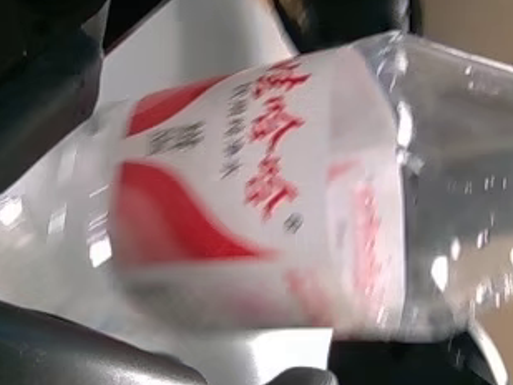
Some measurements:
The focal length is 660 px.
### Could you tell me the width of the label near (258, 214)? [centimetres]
7.8 centimetres

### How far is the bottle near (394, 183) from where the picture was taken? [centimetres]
15.1 centimetres

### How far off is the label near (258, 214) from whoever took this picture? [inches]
6.4 inches

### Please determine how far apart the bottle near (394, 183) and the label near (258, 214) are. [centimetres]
3.3 centimetres

